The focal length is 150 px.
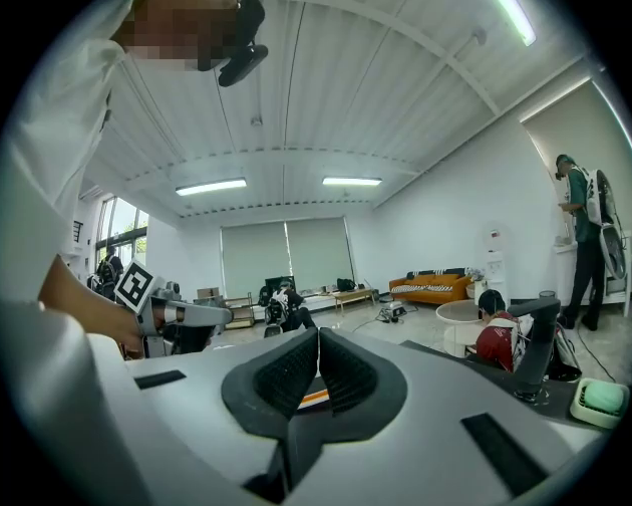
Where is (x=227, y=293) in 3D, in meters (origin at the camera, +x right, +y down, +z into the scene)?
(-2.338, 1.064, 3.592)

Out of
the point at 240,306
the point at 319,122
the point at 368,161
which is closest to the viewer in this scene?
the point at 319,122

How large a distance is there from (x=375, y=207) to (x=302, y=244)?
2.569 m

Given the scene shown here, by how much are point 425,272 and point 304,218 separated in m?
3.374

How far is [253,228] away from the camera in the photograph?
13.116ft

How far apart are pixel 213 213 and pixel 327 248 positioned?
3.382m

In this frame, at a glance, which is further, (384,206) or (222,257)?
(384,206)

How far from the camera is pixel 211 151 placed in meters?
1.714

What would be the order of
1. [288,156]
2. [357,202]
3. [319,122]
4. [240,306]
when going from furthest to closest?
1. [357,202]
2. [240,306]
3. [288,156]
4. [319,122]

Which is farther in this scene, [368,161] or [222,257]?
[222,257]

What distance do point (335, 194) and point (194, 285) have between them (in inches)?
175.97

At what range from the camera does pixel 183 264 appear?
3314mm

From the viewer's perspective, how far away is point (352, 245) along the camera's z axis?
14.371ft

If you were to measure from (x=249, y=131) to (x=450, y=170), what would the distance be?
344.2cm

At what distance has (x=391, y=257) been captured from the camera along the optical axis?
4.085 meters

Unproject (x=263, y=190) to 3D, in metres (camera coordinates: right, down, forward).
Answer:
(-1.167, -1.388, 3.118)

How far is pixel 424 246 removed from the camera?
117.12 inches

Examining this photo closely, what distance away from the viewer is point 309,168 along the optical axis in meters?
2.613

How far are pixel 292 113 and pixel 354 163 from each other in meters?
1.376

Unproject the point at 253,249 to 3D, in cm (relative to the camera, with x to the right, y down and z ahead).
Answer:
(-169.8, -9.6, 393.1)

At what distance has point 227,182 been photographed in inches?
79.93

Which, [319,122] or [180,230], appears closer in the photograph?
[319,122]

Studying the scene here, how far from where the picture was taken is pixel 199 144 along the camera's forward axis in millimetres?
1518
